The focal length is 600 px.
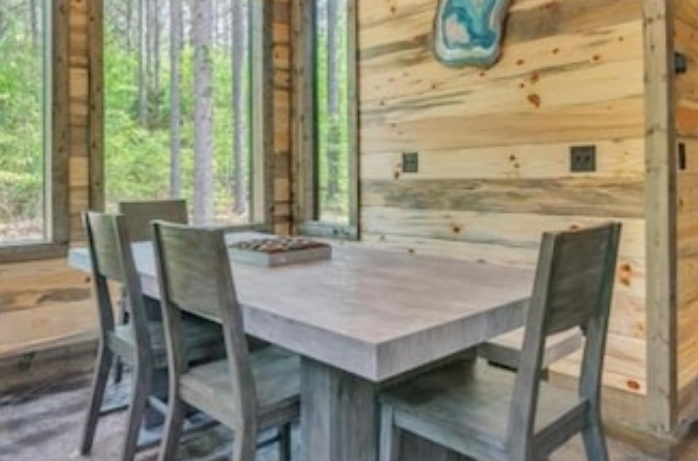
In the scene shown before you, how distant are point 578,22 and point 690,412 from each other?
179cm

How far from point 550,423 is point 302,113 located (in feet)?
10.7

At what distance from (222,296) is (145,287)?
0.60 m

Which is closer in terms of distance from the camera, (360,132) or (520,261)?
(520,261)

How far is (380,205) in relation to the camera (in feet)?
12.2

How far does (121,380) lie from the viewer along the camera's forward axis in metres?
3.18

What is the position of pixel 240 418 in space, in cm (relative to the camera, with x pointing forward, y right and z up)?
(160, -28, -48)

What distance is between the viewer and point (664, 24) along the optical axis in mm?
2311

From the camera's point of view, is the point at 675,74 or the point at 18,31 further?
the point at 18,31

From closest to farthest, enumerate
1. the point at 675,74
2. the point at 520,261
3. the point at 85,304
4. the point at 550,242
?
1. the point at 550,242
2. the point at 675,74
3. the point at 520,261
4. the point at 85,304

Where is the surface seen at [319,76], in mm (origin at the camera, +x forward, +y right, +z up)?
(4309, -203, 1121)

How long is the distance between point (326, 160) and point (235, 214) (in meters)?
0.74

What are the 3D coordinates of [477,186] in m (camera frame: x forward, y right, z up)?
(3.10, 0.67, 0.24)

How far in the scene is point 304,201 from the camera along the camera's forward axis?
4.38 meters

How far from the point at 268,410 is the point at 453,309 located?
1.93ft

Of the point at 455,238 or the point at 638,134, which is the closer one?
the point at 638,134

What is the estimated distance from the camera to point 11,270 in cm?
326

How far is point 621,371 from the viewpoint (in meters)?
2.62

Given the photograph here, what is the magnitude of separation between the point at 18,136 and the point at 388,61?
212 cm

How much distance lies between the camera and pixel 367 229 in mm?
3812

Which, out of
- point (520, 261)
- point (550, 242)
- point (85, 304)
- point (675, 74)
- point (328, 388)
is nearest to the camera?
point (550, 242)

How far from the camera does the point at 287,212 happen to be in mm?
4426

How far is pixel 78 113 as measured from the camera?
11.2 ft
